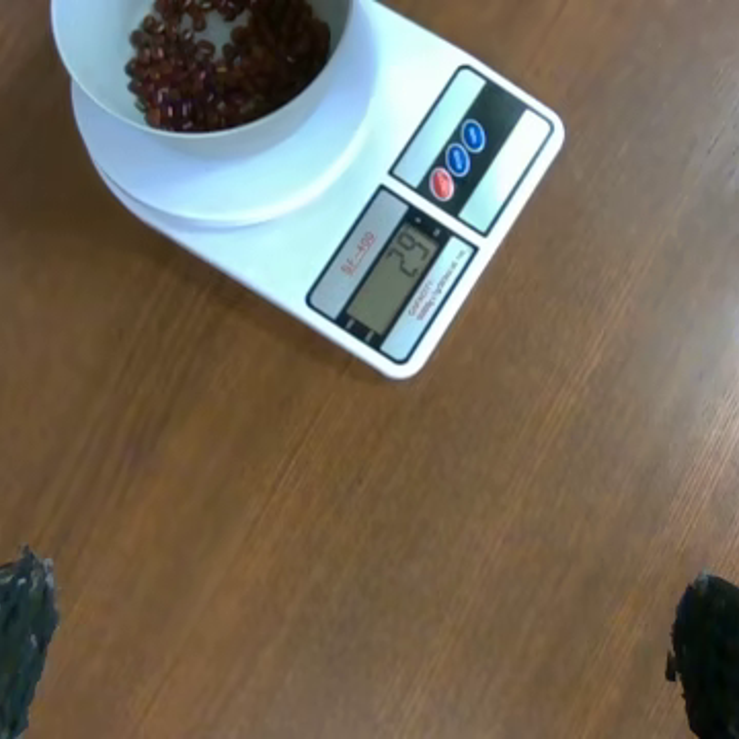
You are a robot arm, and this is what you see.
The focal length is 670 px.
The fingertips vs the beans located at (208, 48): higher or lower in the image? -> The fingertips are lower in the image.
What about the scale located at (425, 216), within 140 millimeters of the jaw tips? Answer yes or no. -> No
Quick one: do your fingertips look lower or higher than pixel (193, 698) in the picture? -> The fingertips are higher in the picture.
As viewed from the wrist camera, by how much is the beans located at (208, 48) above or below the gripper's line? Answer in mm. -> 71 millimeters up in the tool frame.
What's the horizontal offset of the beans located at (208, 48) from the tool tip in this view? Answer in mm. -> My estimate is 75 millimeters left.
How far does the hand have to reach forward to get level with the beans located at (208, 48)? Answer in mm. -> Something like 263 millimeters.
